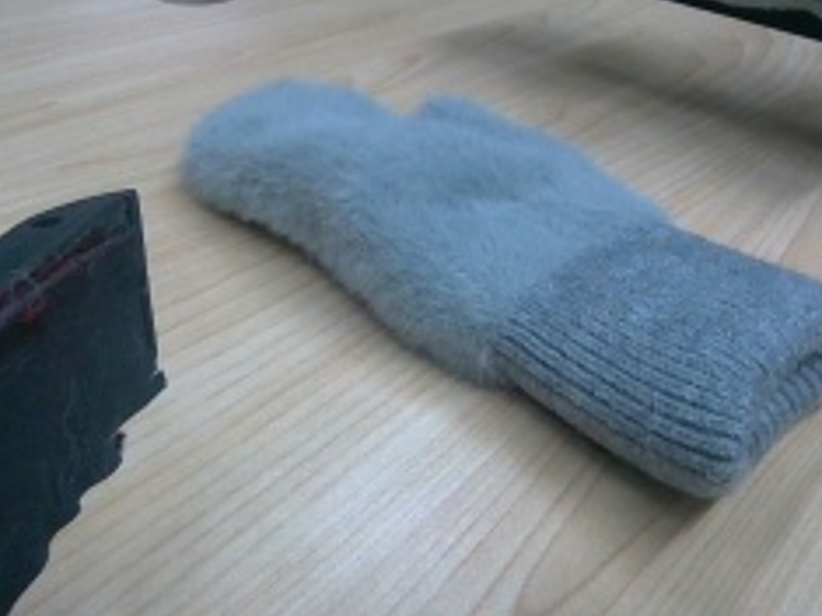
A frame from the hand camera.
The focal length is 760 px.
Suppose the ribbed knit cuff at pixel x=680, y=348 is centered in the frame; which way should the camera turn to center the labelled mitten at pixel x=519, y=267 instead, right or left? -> Left.
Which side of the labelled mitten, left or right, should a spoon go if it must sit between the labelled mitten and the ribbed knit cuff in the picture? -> Right.
